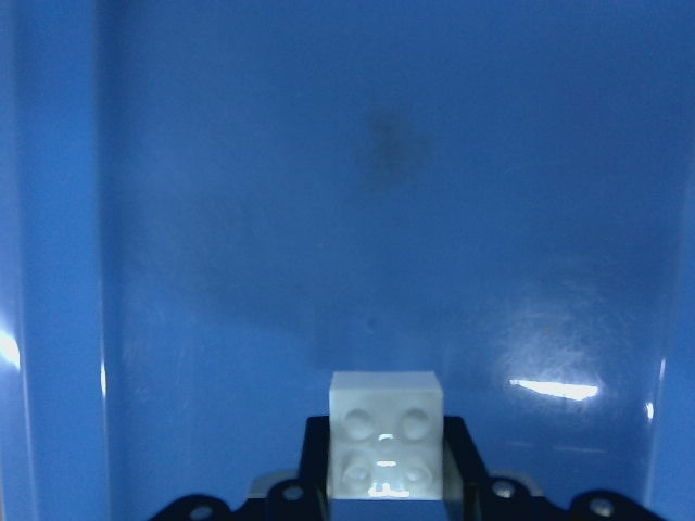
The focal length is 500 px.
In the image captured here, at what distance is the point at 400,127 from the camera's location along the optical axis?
0.189m

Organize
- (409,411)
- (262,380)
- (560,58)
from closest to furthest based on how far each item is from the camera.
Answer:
(409,411) < (560,58) < (262,380)

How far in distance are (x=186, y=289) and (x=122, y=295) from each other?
0.026m

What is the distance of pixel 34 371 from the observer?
0.185m

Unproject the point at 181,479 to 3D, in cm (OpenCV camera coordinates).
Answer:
(-7.3, 9.4, 21.9)

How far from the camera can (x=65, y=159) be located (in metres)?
0.182

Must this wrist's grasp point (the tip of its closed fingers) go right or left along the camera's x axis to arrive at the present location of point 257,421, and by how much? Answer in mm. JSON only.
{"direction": "left", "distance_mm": 51}

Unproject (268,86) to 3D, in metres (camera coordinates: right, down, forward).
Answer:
(-0.031, -0.067, 0.191)

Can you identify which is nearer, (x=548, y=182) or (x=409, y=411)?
(x=409, y=411)

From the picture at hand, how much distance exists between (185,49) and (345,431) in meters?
0.152

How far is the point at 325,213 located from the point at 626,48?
0.123 metres

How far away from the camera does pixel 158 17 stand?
0.191 metres

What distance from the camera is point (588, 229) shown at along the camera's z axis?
0.618 ft

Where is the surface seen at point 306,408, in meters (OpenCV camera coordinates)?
(-0.018, 0.061, 0.209)

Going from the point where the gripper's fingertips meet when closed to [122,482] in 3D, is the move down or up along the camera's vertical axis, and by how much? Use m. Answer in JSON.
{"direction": "down", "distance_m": 0.037}

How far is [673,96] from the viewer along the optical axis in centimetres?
17.9

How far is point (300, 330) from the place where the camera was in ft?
0.670

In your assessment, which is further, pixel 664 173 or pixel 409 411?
pixel 664 173

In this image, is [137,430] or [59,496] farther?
[137,430]

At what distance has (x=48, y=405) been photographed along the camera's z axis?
188mm

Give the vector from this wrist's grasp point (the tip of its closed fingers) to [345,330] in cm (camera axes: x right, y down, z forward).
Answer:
(-1.4, -3.0, 4.2)

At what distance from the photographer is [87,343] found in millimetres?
196

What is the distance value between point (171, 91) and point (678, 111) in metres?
0.188

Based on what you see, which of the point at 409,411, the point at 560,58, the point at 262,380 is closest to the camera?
the point at 409,411

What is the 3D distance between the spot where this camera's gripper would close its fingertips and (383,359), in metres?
0.046

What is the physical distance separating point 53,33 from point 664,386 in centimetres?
26.0

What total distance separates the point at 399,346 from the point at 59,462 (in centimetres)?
13.8
